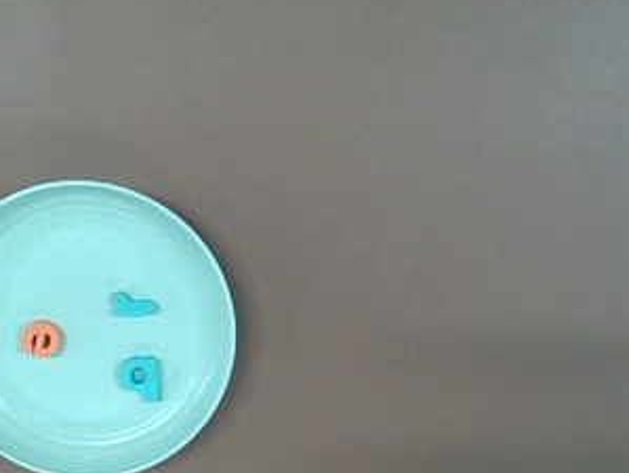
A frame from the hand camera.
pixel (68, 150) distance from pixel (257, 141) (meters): 0.122
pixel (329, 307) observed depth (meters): 0.550
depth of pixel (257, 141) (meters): 0.533
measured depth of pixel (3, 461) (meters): 0.535
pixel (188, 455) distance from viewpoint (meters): 0.550
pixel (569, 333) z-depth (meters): 0.571
